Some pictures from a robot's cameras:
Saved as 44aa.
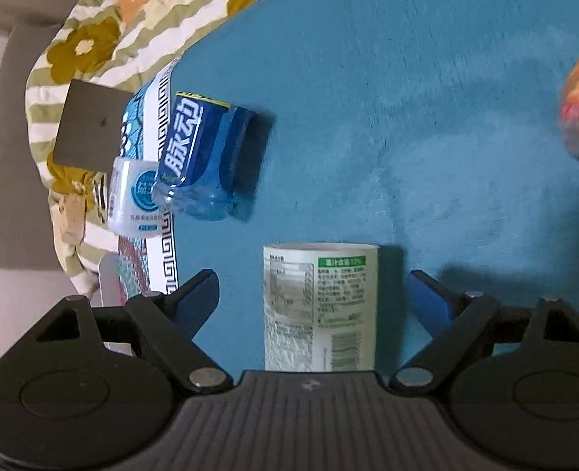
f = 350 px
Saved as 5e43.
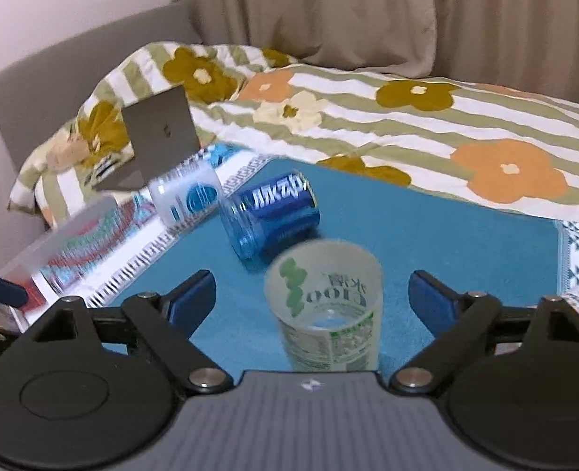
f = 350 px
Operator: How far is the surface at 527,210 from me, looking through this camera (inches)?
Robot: Close to 23.0 inches.
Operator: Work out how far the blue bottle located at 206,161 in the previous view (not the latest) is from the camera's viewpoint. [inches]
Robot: Approximately 9.1 inches.
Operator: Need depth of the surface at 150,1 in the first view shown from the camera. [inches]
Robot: I'd estimate 31.9 inches.
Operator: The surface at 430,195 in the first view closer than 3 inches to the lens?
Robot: no
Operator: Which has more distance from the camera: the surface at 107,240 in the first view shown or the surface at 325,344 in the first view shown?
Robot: Farther: the surface at 107,240 in the first view shown
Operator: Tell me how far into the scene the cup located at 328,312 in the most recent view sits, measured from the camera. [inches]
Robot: About 8.5 inches.
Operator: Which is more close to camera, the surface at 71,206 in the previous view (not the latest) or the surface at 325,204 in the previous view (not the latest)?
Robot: The nearer one is the surface at 325,204 in the previous view (not the latest).
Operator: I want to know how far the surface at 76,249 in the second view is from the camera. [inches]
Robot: It's roughly 15.3 inches from the lens.
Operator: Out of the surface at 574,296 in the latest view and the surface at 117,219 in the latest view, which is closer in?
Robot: It's the surface at 574,296 in the latest view.
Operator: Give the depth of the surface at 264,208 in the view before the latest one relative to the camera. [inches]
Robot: Roughly 10.3 inches.
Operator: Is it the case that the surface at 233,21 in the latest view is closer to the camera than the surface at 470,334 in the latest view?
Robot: no
